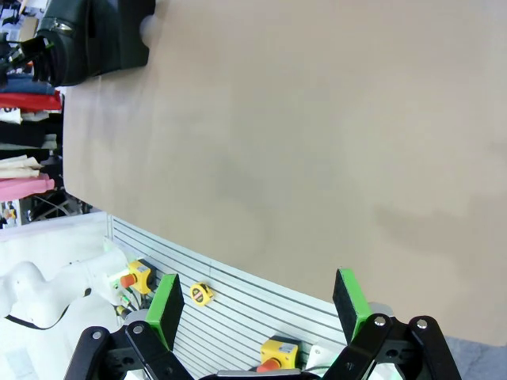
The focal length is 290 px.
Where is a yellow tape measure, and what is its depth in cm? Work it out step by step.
Location: (201, 293)
Opposite edges: (193, 284), (208, 302)
Apparent span = √((208 - 193)² + (302 - 284)²) = 23 px
Physical span ≈ 5.9 cm
Depth = focal length × physical span / apparent span = 290 × 5.9 / 23 = 74.4 cm
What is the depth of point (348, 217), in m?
0.34
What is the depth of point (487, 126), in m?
0.23
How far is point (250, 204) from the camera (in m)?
0.42
